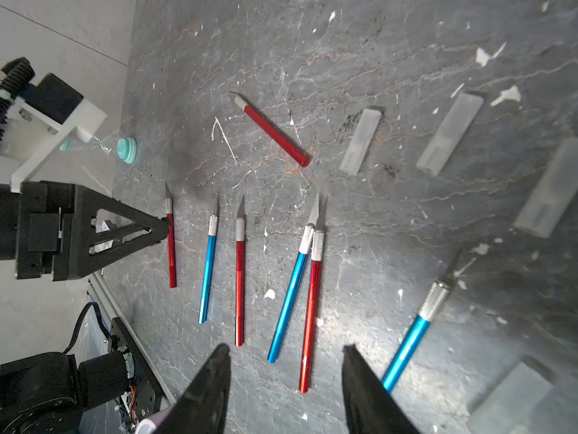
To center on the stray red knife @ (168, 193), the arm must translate left.
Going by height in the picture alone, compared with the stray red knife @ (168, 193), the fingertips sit lower.
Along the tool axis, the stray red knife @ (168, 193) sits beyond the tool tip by 259 millimetres.
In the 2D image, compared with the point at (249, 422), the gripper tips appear higher.
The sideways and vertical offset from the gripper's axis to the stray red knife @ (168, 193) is 174 millimetres to the left and 38 millimetres down.
